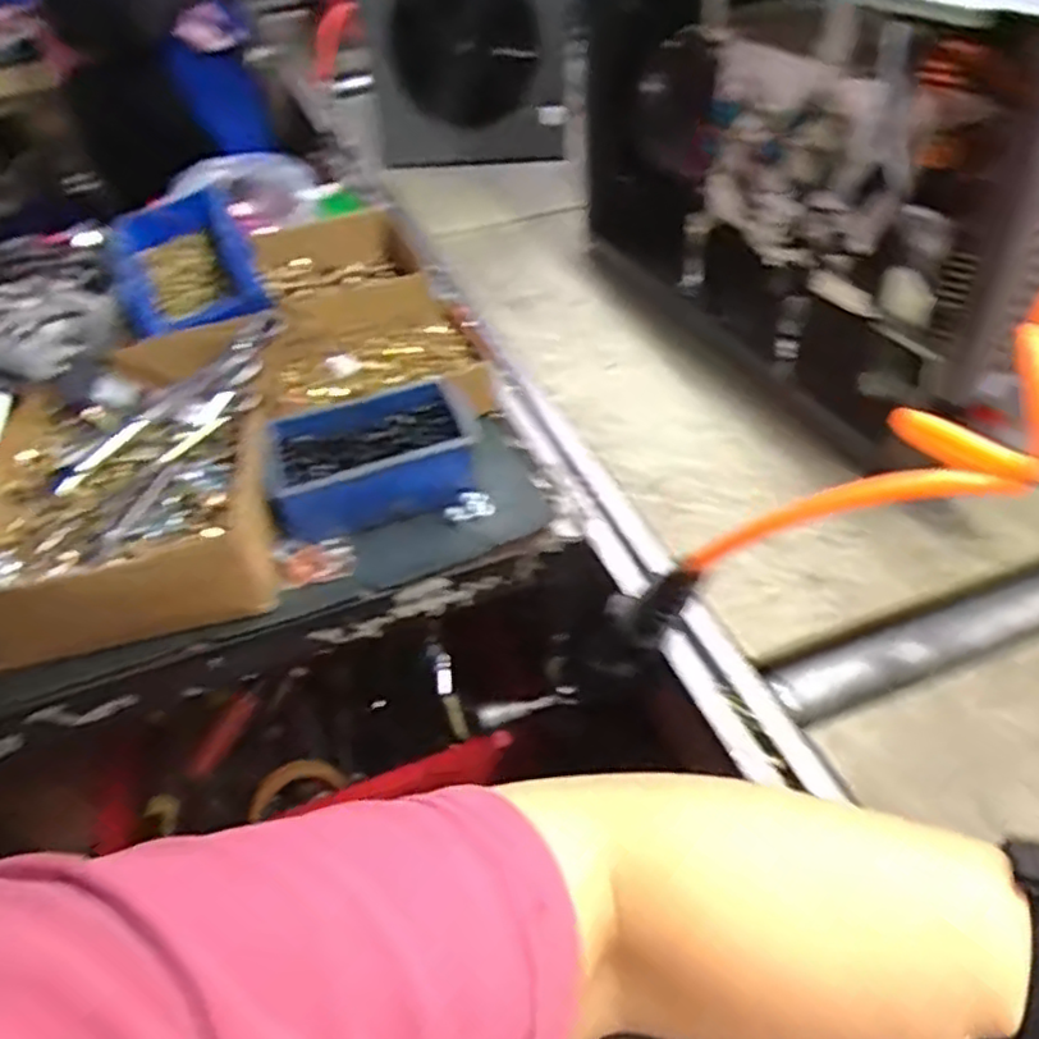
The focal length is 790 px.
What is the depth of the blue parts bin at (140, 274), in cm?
70.5
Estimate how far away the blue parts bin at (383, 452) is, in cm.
57.7
